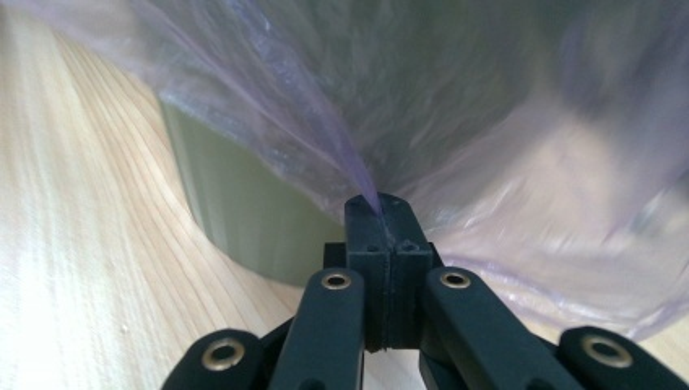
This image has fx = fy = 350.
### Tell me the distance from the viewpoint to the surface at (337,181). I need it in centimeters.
12.1 centimeters

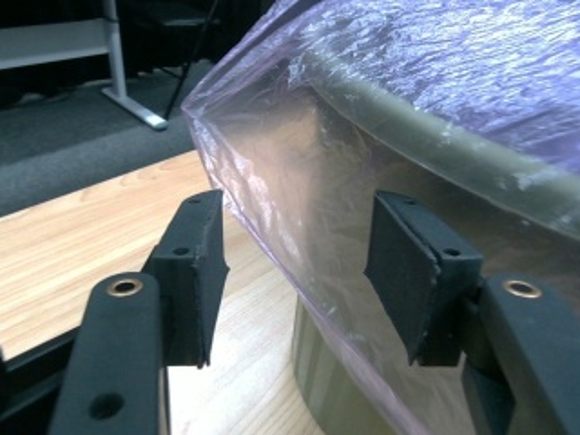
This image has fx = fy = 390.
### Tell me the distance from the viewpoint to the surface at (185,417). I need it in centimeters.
22.0 centimeters

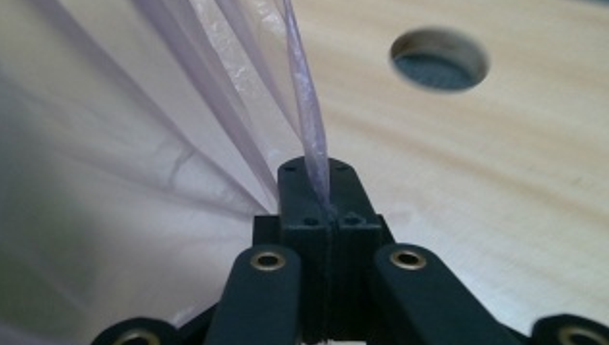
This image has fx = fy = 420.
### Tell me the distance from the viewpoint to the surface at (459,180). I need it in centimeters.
18.0 centimeters

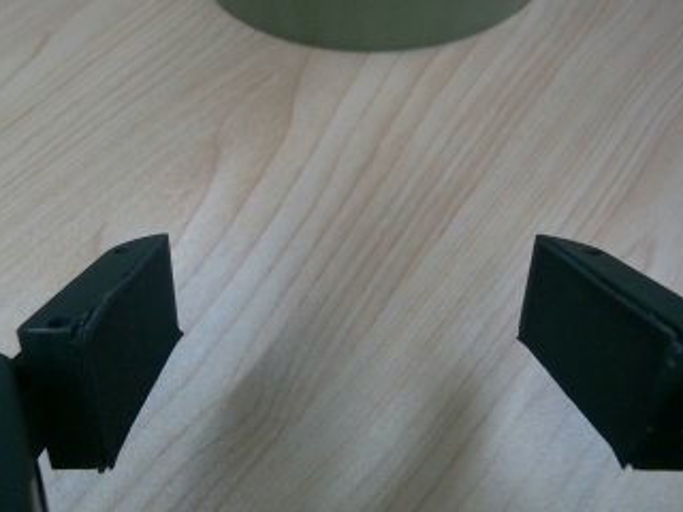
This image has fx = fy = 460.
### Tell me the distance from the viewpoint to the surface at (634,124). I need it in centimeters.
16.2 centimeters

